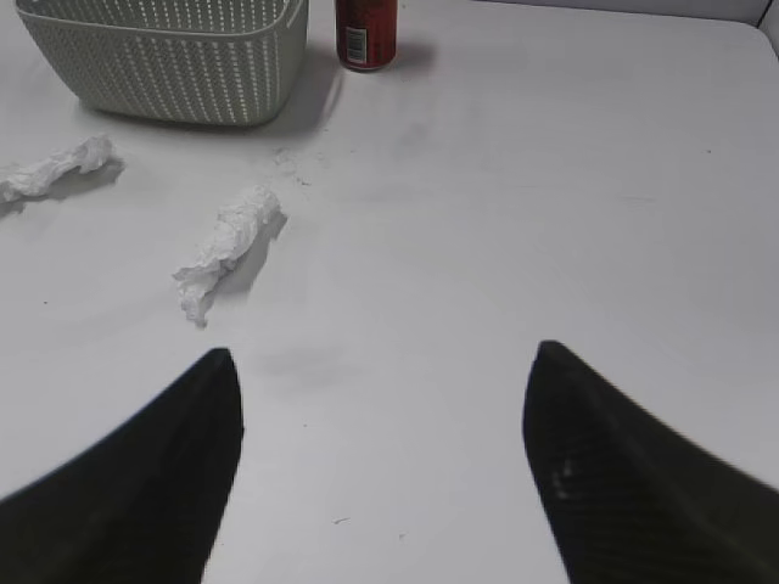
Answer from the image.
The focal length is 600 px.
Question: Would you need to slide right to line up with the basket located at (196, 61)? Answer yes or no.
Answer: No.

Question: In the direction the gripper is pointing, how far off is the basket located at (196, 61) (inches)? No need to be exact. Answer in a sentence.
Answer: The basket located at (196, 61) is 14 inches ahead.

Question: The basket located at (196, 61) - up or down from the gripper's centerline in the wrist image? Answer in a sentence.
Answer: The answer is up.

